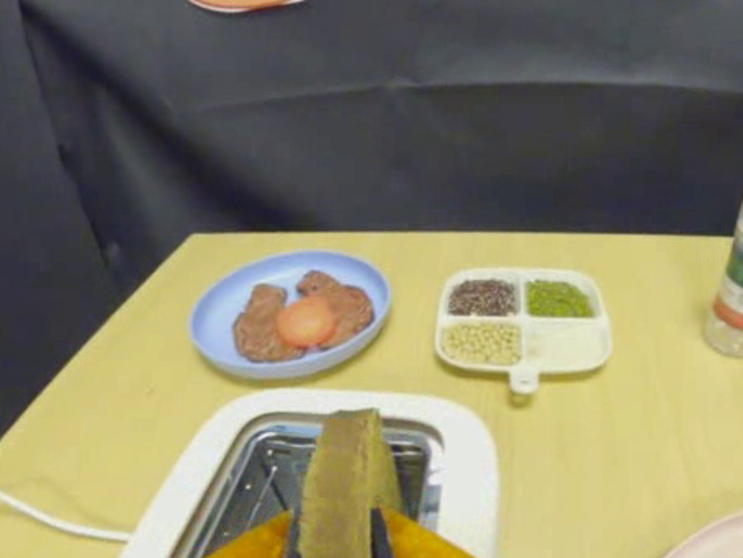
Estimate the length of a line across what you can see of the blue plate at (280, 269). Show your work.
Actual size ≈ 20.4 cm
Edges: (200, 349), (385, 280)
Apparent size = sqrt((385 - 200)^2 + (349 - 280)^2) = 197 px
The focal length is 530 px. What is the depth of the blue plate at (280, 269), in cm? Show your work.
Depth = focal length * actual size / apparent size = 530 * 20.4 / 197 = 54.9 cm
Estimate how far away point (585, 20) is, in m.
0.57
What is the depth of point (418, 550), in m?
0.11
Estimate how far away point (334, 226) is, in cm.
80.0
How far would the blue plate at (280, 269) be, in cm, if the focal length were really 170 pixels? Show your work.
Depth = focal length * actual size / apparent size = 170 * 20.4 / 197 = 17.6 cm
